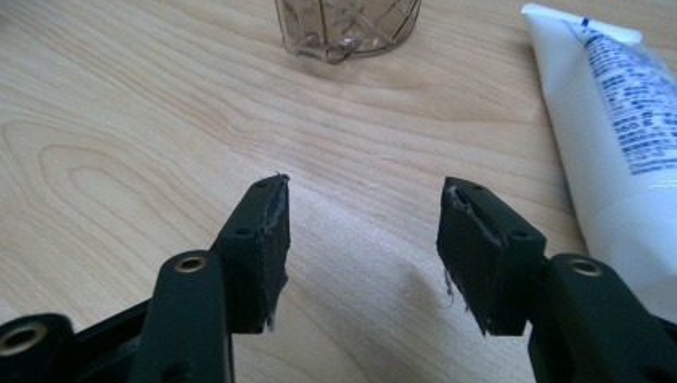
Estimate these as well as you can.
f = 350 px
Input: How much distance separates the camera from pixel x=650, y=103?
A. 4.4 inches
B. 10.0 inches
C. 6.6 inches
D. 2.9 inches
Output: A
Input: the depth at pixel x=343, y=332?
A. 17.5 inches
B. 8.7 inches
C. 4.3 inches
D. 35.2 inches
Output: C
Input: Work out whether pixel x=113, y=31 or pixel x=61, y=354 is the more distant one.
A. pixel x=113, y=31
B. pixel x=61, y=354
Output: A
Input: Which is closest to the camera between pixel x=568, y=147 and pixel x=259, y=53?
A. pixel x=259, y=53
B. pixel x=568, y=147
Output: B
Input: How far is pixel x=650, y=103 from pixel x=568, y=147?
A. 3.1 inches
B. 2.2 inches
C. 1.1 inches
D. 1.5 inches
Output: C
Input: Estimate how far from the lens pixel x=370, y=182 is.
A. 3.7 inches
B. 2.4 inches
C. 5.5 inches
D. 1.6 inches
Output: C
